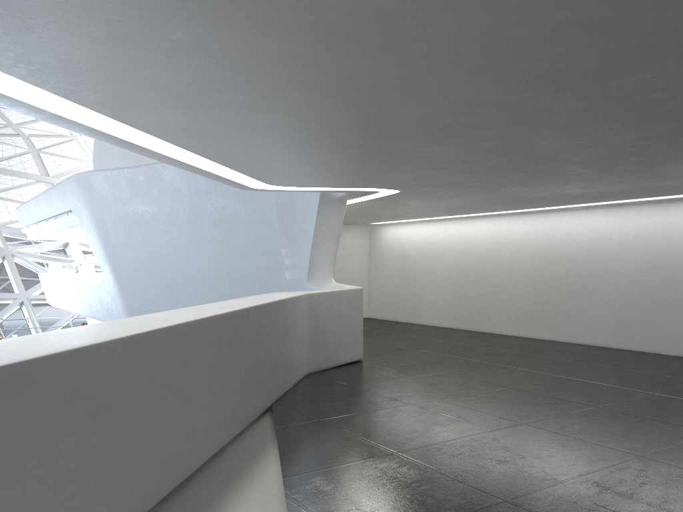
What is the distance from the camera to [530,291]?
1808cm

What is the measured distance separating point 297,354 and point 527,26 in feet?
27.6

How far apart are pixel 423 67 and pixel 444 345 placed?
12.5 meters

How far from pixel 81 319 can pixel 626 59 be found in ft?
157

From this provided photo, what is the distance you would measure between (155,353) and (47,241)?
157 feet

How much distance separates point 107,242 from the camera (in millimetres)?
21879

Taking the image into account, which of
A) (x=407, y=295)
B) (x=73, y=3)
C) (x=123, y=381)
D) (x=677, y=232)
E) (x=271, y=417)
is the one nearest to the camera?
(x=73, y=3)

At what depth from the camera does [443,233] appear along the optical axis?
21.1 metres

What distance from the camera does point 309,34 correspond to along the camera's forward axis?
3.98 metres

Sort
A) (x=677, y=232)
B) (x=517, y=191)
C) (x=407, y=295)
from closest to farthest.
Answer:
(x=517, y=191), (x=677, y=232), (x=407, y=295)

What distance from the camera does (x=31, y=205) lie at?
107 ft

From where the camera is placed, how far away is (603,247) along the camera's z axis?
1615 cm

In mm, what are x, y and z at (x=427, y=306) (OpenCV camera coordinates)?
(3177, 1852, 21753)

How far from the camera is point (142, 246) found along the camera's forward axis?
20.9 meters

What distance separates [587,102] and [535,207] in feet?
35.5

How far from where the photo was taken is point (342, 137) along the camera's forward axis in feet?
23.4

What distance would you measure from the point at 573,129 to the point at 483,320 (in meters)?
13.0

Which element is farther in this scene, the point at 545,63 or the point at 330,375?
the point at 330,375

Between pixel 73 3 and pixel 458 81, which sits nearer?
pixel 73 3

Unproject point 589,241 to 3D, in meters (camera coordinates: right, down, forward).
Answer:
(6.91, -0.42, 16.50)

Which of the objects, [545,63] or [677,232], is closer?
[545,63]

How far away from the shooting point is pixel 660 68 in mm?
4966

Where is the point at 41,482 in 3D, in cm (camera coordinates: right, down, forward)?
(-205, 155, 404)
